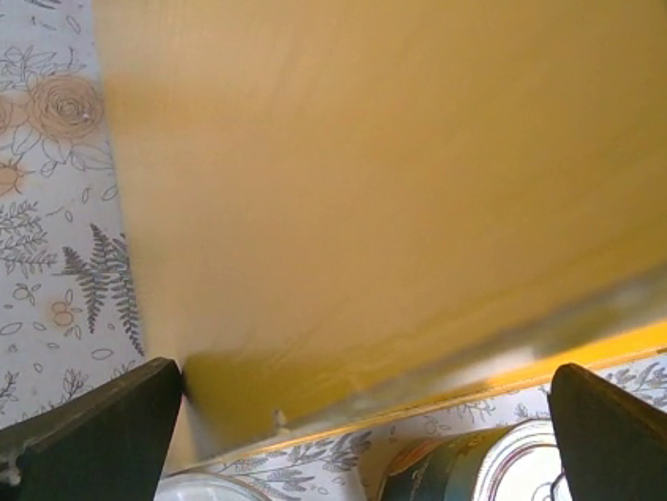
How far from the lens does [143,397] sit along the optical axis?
0.420 ft

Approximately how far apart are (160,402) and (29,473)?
52 millimetres

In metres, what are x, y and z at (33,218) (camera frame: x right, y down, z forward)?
(-0.159, -0.016, 0.339)

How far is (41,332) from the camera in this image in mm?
320

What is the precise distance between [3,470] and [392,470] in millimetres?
283

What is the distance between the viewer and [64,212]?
0.345m

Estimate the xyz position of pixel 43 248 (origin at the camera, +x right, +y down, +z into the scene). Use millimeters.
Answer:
(-153, 0, 335)

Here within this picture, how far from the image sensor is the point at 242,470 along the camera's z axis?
323 mm

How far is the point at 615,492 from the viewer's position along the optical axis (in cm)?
10.3

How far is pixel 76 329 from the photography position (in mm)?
325

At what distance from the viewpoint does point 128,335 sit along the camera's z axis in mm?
332

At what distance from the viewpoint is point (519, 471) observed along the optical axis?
250 mm

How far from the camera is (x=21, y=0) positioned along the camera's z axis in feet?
1.250

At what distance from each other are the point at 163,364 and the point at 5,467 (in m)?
0.059

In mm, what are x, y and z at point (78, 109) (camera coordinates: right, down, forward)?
(-146, -80, 367)
